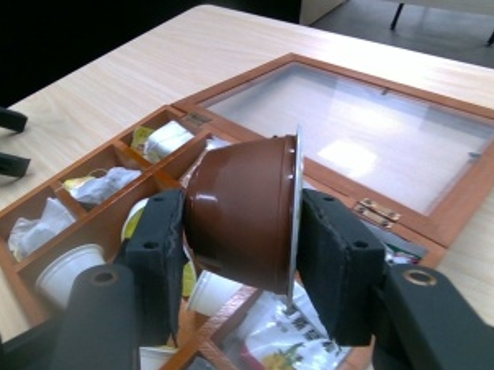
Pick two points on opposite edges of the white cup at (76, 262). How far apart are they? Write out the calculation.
Physical span ≈ 4.5 cm
Edge pixels: (48, 296), (92, 244)
Span in pixels = √((92 − 48)² + (296 − 244)²) = 68 px
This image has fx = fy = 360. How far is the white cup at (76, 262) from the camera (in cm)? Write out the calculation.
Depth = focal length × physical span / span in pixels = 360 × 4.5 / 68 = 23.8 cm
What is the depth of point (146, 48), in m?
0.561
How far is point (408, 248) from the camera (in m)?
0.205
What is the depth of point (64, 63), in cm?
81.7
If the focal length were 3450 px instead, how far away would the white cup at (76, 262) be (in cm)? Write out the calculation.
Depth = focal length × physical span / span in pixels = 3450 × 4.5 / 68 = 228.3 cm
